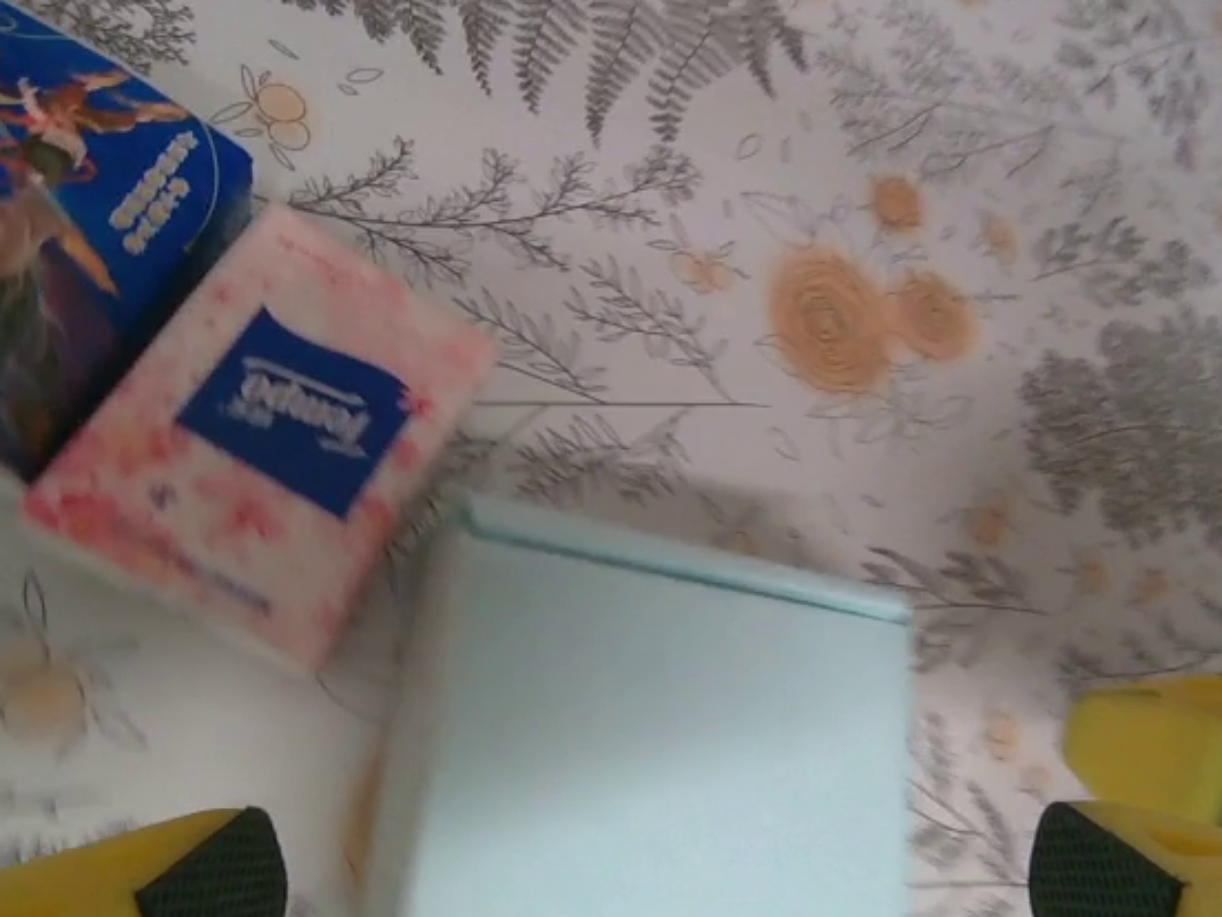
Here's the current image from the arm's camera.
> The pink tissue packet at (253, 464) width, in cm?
about 4.9 cm
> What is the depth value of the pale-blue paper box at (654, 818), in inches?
about 6.0 in
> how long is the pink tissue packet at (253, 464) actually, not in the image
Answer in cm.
about 7.2 cm
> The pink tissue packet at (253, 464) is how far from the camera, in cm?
about 14.9 cm
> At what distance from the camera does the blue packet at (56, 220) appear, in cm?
about 14.3 cm
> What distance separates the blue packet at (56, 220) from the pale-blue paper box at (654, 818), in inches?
about 5.7 in
